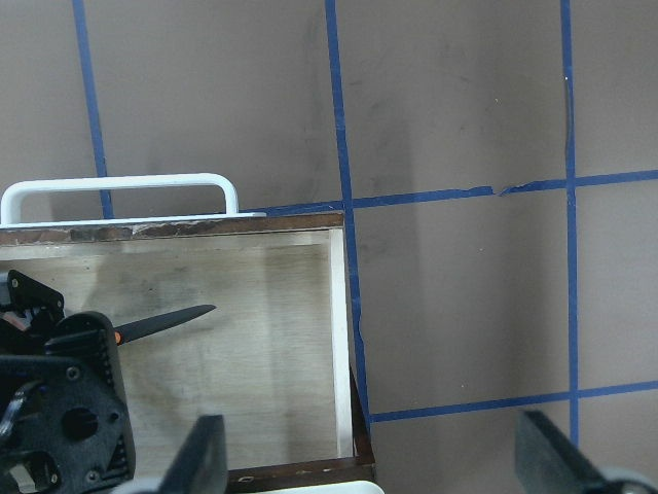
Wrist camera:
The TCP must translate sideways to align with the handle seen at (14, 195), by 9.4 inches to the left.
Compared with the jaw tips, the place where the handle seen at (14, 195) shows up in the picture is higher.
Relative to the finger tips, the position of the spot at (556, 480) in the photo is lower.
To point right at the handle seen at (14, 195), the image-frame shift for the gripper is up.
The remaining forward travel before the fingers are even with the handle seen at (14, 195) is 7.3 inches.
